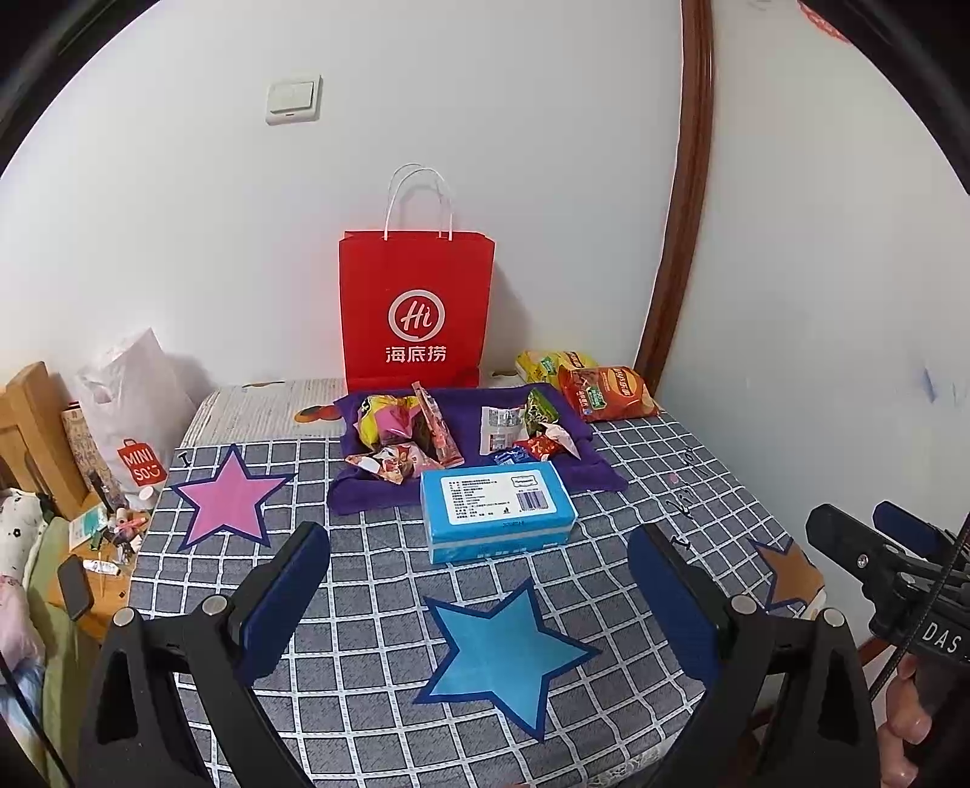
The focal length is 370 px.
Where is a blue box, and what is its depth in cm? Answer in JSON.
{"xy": [493, 510], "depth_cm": 37.1}
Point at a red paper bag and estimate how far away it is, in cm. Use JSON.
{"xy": [412, 288], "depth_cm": 50.8}
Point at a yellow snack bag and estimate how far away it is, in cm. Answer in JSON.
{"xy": [537, 365], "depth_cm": 68.2}
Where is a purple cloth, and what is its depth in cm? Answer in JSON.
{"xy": [355, 491], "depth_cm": 40.8}
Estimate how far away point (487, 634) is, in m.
0.307
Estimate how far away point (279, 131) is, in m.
0.392
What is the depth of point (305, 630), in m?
0.281
